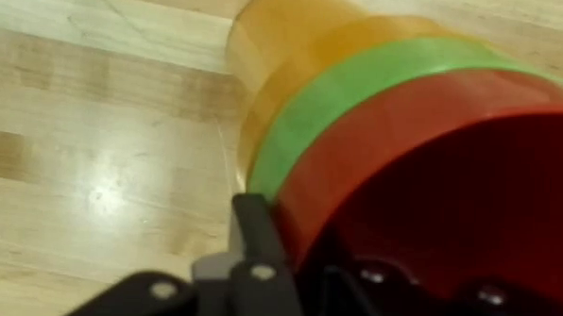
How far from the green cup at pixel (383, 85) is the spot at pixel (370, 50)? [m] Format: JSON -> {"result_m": 0.018}
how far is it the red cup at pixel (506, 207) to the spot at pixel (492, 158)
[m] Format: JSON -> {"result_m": 0.014}
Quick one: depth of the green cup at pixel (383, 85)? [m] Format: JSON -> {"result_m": 0.158}
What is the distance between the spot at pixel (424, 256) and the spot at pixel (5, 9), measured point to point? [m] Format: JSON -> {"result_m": 0.216}
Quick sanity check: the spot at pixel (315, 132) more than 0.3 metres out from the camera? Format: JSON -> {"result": false}
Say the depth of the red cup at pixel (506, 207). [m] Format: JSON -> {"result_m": 0.201}
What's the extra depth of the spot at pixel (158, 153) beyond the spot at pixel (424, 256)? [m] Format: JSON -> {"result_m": 0.133}
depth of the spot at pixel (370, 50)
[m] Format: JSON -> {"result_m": 0.173}
